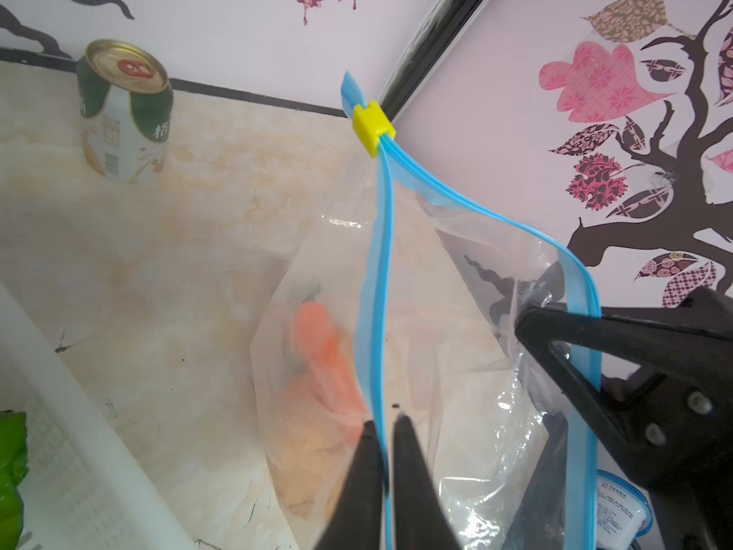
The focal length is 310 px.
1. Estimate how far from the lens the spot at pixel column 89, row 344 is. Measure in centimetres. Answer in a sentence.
The estimated depth of the spot at pixel column 89, row 344 from the camera is 27.2 cm.
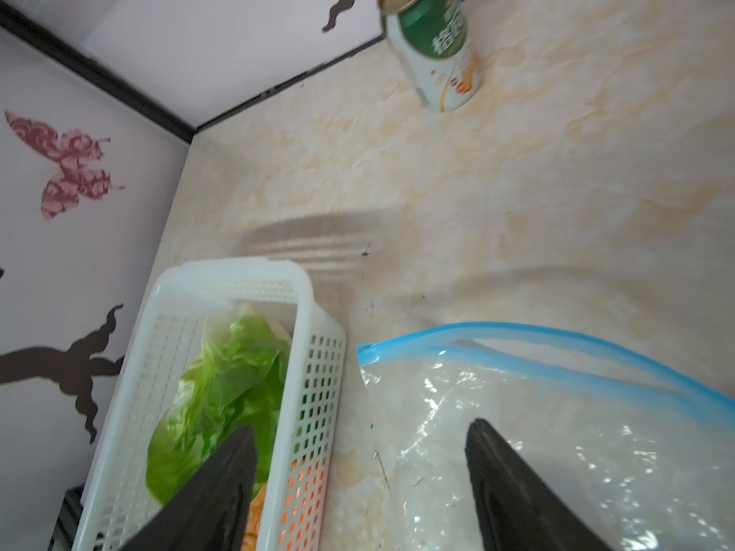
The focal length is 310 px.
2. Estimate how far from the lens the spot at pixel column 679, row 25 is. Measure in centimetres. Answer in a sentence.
The estimated depth of the spot at pixel column 679, row 25 from the camera is 23.0 cm.
